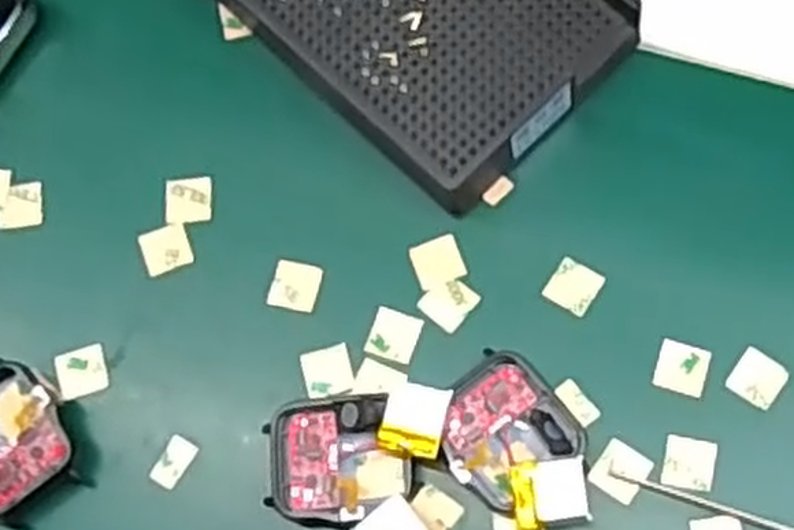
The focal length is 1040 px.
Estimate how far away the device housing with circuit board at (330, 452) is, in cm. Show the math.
Opposite edges: (269, 463), (413, 463)
True size ~ 4.4 cm
Apparent size = 413 - 269 = 144 px
Depth = focal length * true size / apparent size = 1040 * 4.4 / 144 = 31.8 cm
